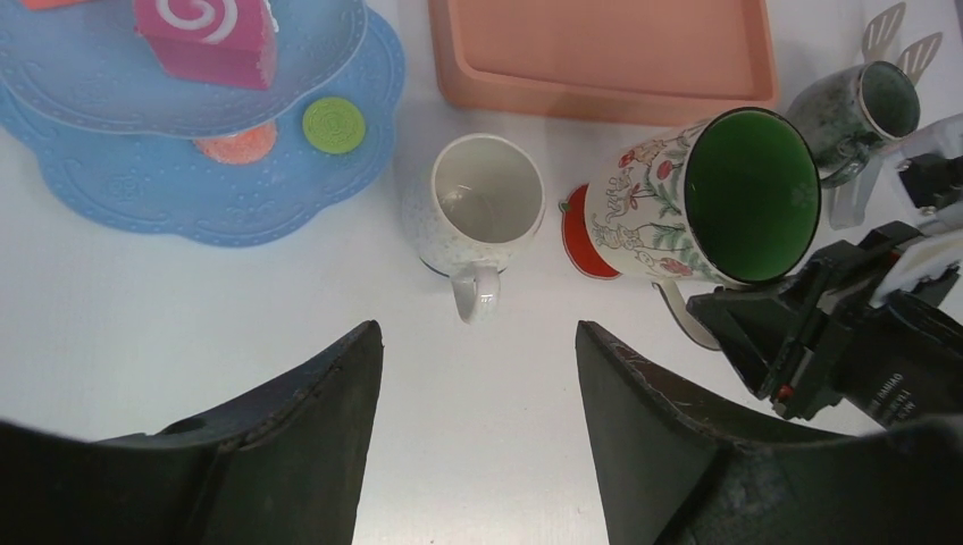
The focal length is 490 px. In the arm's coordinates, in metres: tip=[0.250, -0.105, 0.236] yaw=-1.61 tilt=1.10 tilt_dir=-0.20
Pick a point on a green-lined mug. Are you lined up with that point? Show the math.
Green-lined mug: pixel (703, 201)
Where the gripper would land if lowered vertically: (388, 355)
Offset right in the image ≈ 0.198 m
Offset up in the image ≈ 0.102 m
Image right, in the arm's axes = (cos(yaw), sin(yaw)) = (cos(-1.61), sin(-1.61)) = (-0.039, -0.999)
Image up, in the arm's axes = (-sin(yaw), cos(yaw)) = (0.999, -0.039)
Move = offset right × image right + offset up × image up = 0.198 × (-0.039, -0.999) + 0.102 × (0.999, -0.039) = (0.094, -0.202) m
New position = tip + move = (0.250, -0.105) + (0.094, -0.202) = (0.344, -0.307) m
Length of the move = √(0.094² + (-0.202)²) = 0.223 m
Lined up (within 0.02 m)? 0.223 ≥ 0.02, so no
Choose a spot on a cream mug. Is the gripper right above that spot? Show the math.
Cream mug: pixel (472, 209)
Where the gripper would land if lowered vertically: (388, 355)
Offset right in the image ≈ 0.063 m
Offset up in the image ≈ 0.116 m
Image right, in the arm's axes = (cos(yaw), sin(yaw)) = (cos(-1.61), sin(-1.61)) = (-0.039, -0.999)
Image up, in the arm's axes = (-sin(yaw), cos(yaw)) = (0.999, -0.039)
Move = offset right × image right + offset up × image up = 0.063 × (-0.039, -0.999) + 0.116 × (0.999, -0.039) = (0.113, -0.067) m
New position = tip + move = (0.250, -0.105) + (0.113, -0.067) = (0.363, -0.172) m
Length of the move = √(0.113² + (-0.067)²) = 0.131 m
Lined up (within 0.02 m)? 0.131 ≥ 0.02, so no
